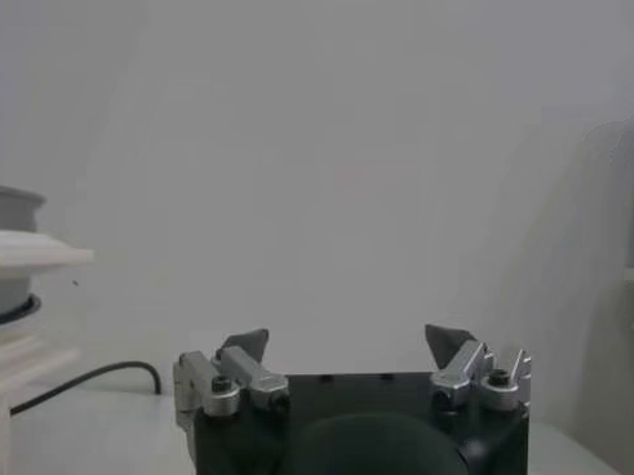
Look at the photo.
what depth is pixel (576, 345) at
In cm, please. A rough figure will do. The range from the camera to pixel (576, 345) is 54 cm.
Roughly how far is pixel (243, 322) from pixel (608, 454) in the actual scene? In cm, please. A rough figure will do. Measured point to point, pixel (243, 322) and pixel (608, 454) are 51 cm apart.
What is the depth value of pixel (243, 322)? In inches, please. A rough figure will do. The camera sees pixel (243, 322) at a depth of 20 in.
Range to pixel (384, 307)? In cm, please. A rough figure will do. Measured from the camera, pixel (384, 307) is 53 cm away.
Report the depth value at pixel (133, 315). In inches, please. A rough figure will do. Measured from the camera, pixel (133, 315) is 20 in away.
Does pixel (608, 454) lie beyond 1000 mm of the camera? No
